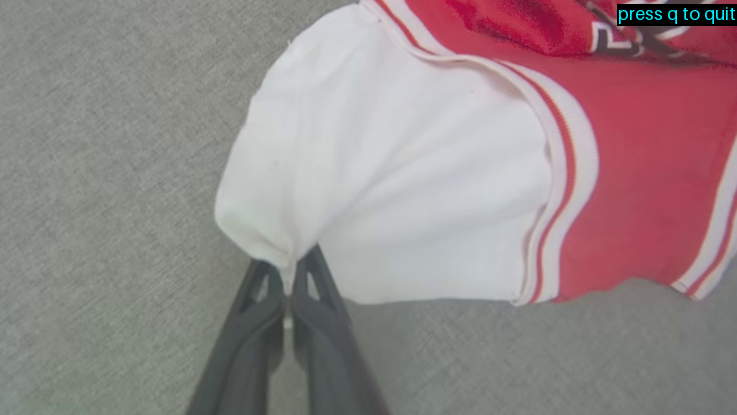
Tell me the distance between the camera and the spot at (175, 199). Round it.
The image puts the spot at (175, 199) at a depth of 17 cm.
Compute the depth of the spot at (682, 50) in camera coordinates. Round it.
Looking through the camera, the spot at (682, 50) is about 18 cm away.
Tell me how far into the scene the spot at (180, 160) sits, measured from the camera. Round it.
The camera's distance to the spot at (180, 160) comes out to 17 cm.
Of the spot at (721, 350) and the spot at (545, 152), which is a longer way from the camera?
Of the spot at (721, 350) and the spot at (545, 152), the one farther from the camera is the spot at (721, 350).
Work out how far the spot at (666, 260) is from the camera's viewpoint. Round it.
The camera is separated from the spot at (666, 260) by 19 cm.
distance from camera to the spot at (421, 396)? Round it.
Along the camera's viewing axis, the spot at (421, 396) is 17 cm out.
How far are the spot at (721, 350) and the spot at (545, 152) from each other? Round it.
Straight-line distance, the spot at (721, 350) to the spot at (545, 152): 13 cm.
